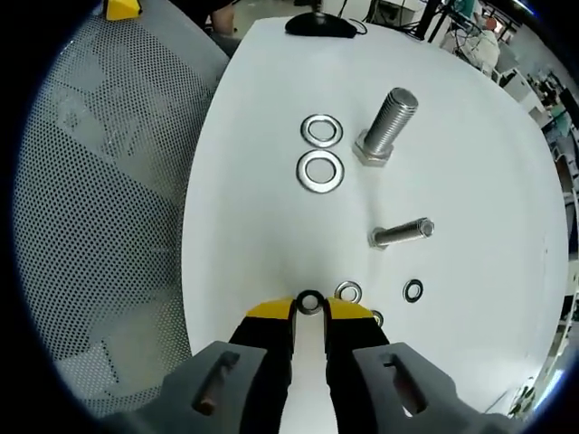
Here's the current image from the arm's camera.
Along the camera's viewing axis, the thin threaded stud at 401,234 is 9.0 cm out.
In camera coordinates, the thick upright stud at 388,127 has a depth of 10.1 cm.
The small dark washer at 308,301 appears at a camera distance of 12.4 cm.
